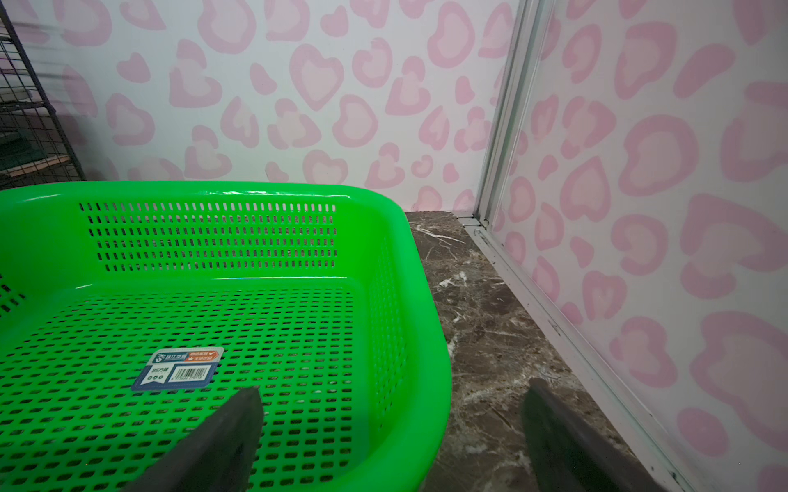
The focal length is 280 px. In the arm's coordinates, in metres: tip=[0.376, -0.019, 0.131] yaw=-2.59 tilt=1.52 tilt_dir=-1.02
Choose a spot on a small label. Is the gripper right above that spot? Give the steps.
Small label: pixel (179, 368)
Going straight down, the gripper lands at: (389, 441)
Offset right in the image ≈ -0.166 m
Offset up in the image ≈ 0.087 m
Image right, in the arm's axes = (cos(yaw), sin(yaw)) = (cos(-2.59), sin(-2.59)) = (-0.852, -0.524)
Image up, in the arm's axes = (-sin(yaw), cos(yaw)) = (0.524, -0.852)
Move = offset right × image right + offset up × image up = -0.166 × (-0.852, -0.524) + 0.087 × (0.524, -0.852) = (0.187, 0.013) m
New position = tip + move = (0.376, -0.019) + (0.187, 0.013) = (0.563, -0.006) m
Length of the move = √(0.187² + 0.013²) = 0.187 m
Lined up (within 0.02 m)? 0.187 ≥ 0.02, so no
